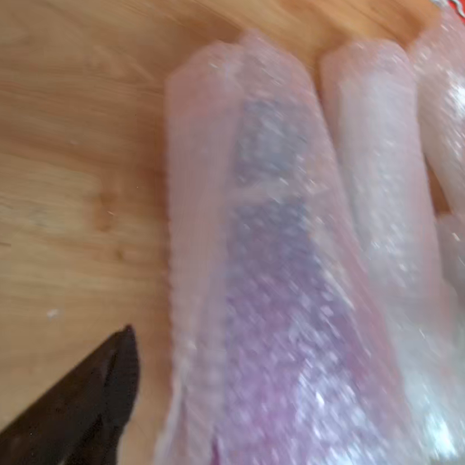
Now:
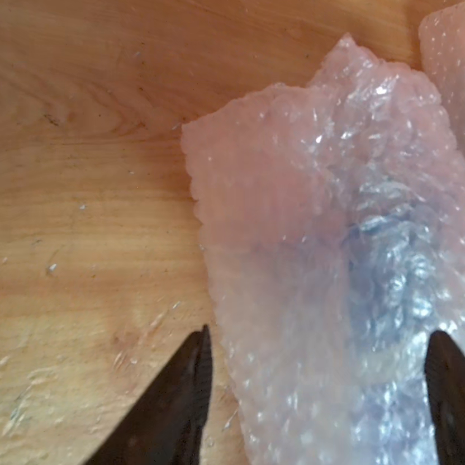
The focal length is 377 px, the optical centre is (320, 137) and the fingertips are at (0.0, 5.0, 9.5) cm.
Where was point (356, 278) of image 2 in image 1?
[240, 130]
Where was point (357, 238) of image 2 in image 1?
[243, 113]
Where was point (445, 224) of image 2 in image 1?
[295, 116]
